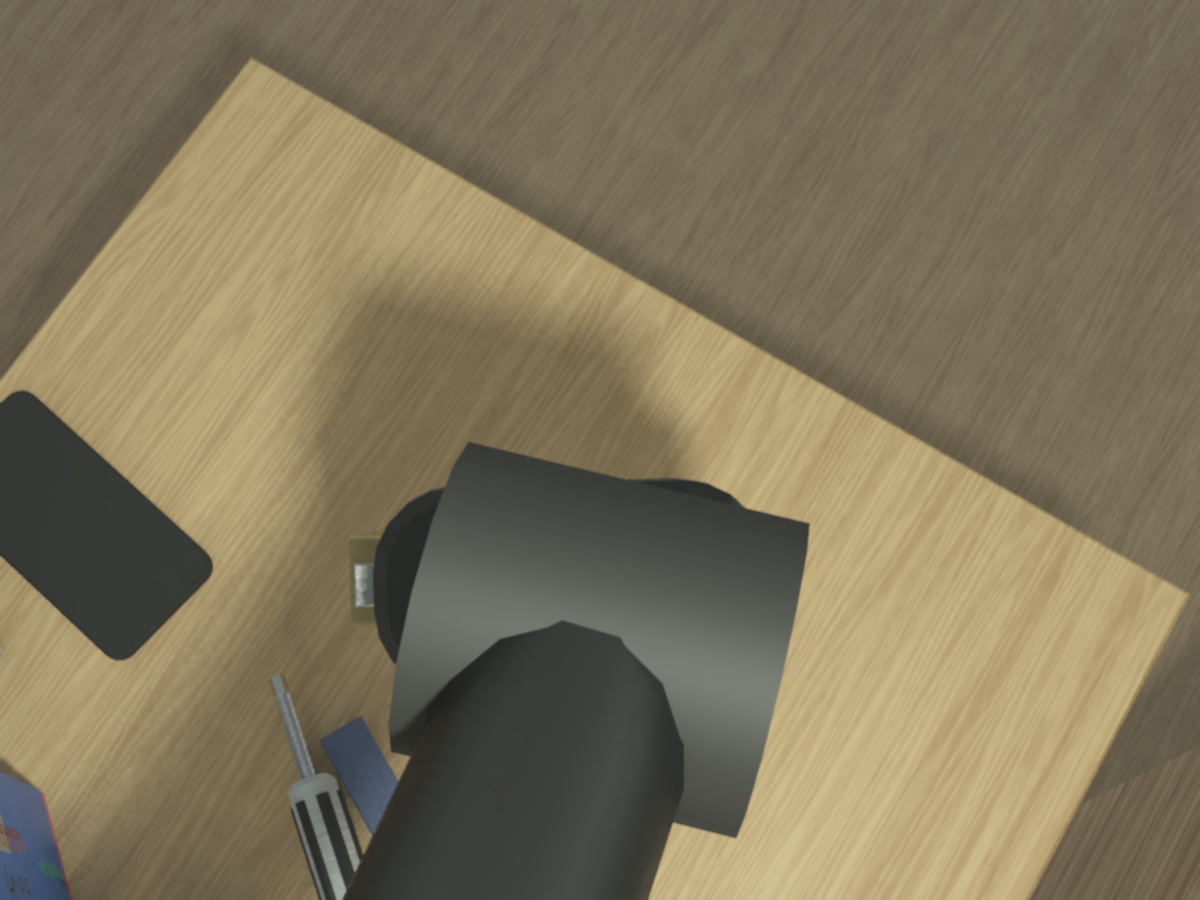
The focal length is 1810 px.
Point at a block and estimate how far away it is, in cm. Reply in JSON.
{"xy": [361, 769], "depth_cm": 89.0}
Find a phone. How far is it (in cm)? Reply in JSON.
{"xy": [89, 533], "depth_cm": 93.0}
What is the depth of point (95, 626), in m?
0.915
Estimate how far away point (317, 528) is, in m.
0.941
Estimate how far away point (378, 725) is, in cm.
90.9
